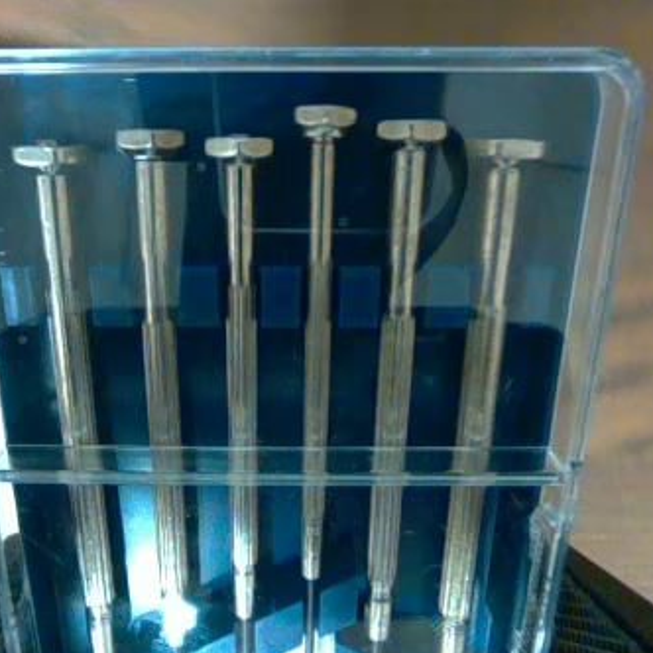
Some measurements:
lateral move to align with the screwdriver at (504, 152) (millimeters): right by 24
